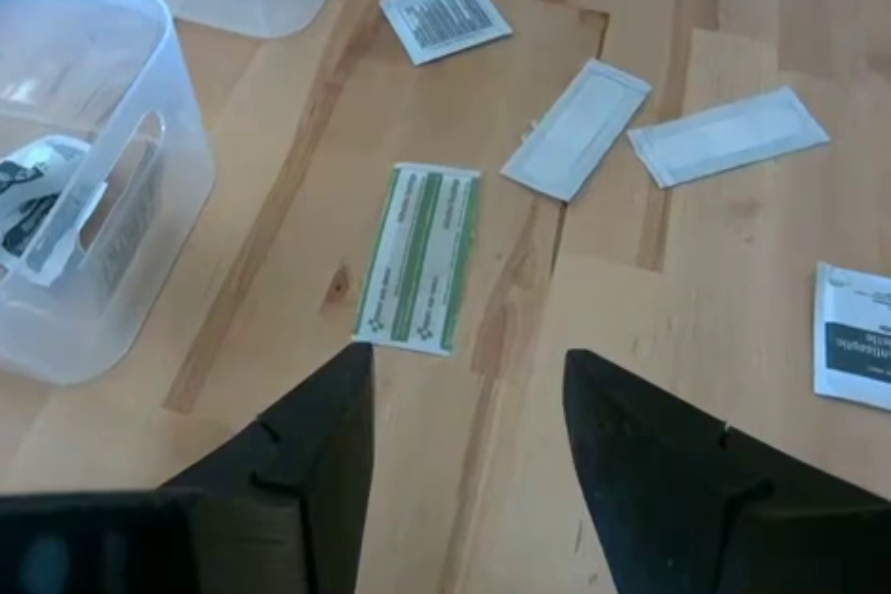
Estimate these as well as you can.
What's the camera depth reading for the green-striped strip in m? 0.261 m
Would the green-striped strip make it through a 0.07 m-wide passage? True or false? true
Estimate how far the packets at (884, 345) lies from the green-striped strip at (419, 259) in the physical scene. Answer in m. 0.184 m
